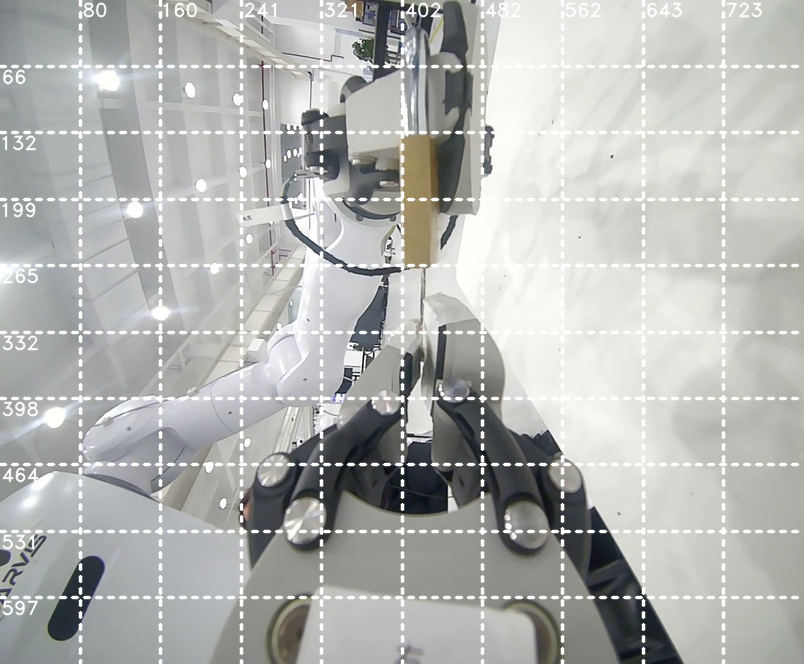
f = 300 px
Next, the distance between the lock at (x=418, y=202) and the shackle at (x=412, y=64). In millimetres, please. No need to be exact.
Approximately 34 millimetres
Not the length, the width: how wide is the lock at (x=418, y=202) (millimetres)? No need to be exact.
Approximately 10 millimetres
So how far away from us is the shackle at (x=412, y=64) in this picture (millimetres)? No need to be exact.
Approximately 76 millimetres
